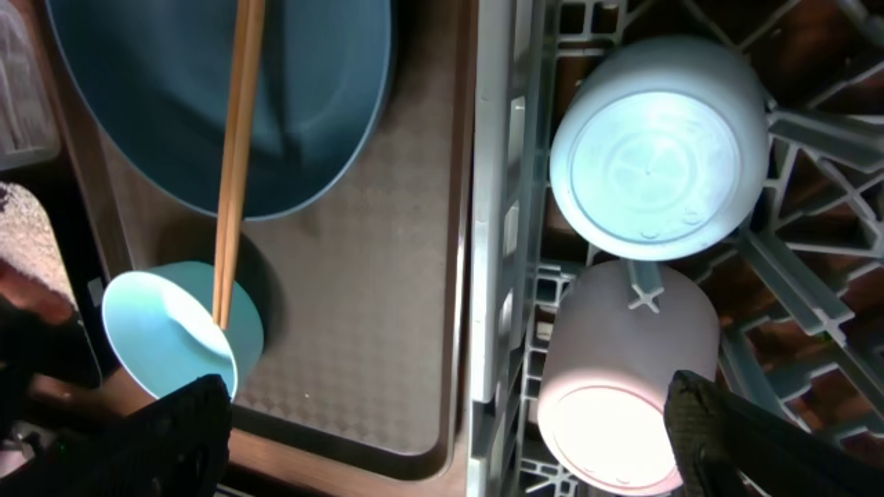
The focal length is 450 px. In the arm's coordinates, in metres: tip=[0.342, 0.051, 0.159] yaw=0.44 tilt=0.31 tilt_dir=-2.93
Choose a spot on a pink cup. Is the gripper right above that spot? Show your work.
Pink cup: pixel (629, 373)
Spot straight below the gripper: (499, 275)
Error right in the picture ≈ 0.048 m
Error up in the picture ≈ -0.030 m
Picture right, in the arm's axes = (cos(yaw), sin(yaw)) = (cos(0.44), sin(0.44)) = (0.905, 0.426)
Picture up, in the arm's axes = (-sin(yaw), cos(yaw)) = (-0.426, 0.905)
Move = error right × picture right + error up × picture up = 0.048 × (0.905, 0.426) + (-0.030) × (-0.426, 0.905) = (0.056, -0.007) m
Goal = tip + move = (0.342, 0.051) + (0.056, -0.007) = (0.398, 0.044) m
Length of the move = √(0.056² + (-0.007)²) = 0.056 m
Lined up (within 0.02 m)? 0.056 ≥ 0.02, so no
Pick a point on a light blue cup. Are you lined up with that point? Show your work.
Light blue cup: pixel (660, 145)
Spot straight below the gripper: (499, 275)
Error right in the picture ≈ 0.044 m
Error up in the picture ≈ 0.049 m
Picture right, in the arm's axes = (cos(yaw), sin(yaw)) = (cos(0.44), sin(0.44)) = (0.905, 0.426)
Picture up, in the arm's axes = (-sin(yaw), cos(yaw)) = (-0.426, 0.905)
Move = error right × picture right + error up × picture up = 0.044 × (0.905, 0.426) + 0.049 × (-0.426, 0.905) = (0.019, 0.063) m
Goal = tip + move = (0.342, 0.051) + (0.019, 0.063) = (0.361, 0.114) m
Length of the move = √(0.019² + 0.063²) = 0.066 m
Lined up (within 0.02 m)? 0.066 ≥ 0.02, so no
